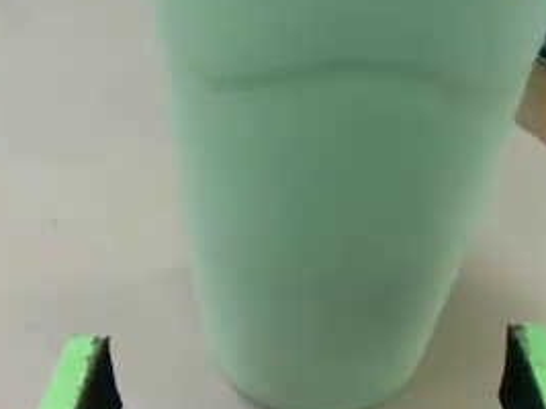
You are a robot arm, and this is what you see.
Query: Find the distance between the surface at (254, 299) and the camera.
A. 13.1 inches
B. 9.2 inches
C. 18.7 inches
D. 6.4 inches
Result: D
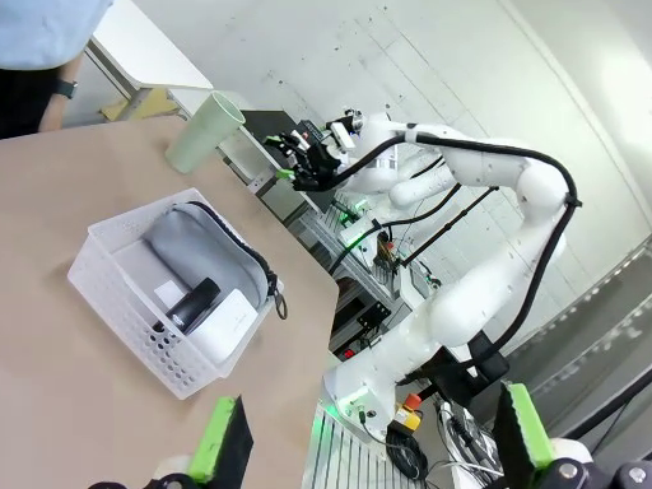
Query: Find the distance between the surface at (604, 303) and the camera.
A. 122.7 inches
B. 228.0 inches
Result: A
